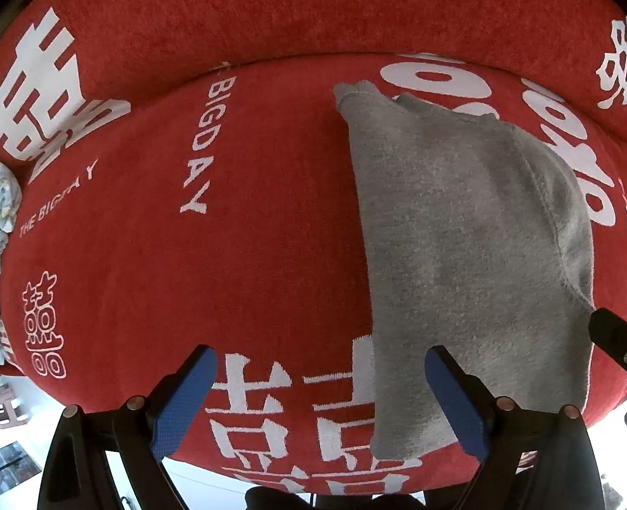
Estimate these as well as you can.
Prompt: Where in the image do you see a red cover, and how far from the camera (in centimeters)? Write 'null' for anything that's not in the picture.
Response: [241, 254], 21.7 cm

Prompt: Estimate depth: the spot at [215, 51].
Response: ~24.1 cm

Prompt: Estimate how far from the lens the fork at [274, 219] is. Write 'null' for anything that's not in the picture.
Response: null

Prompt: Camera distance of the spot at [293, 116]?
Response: ~24.1 cm

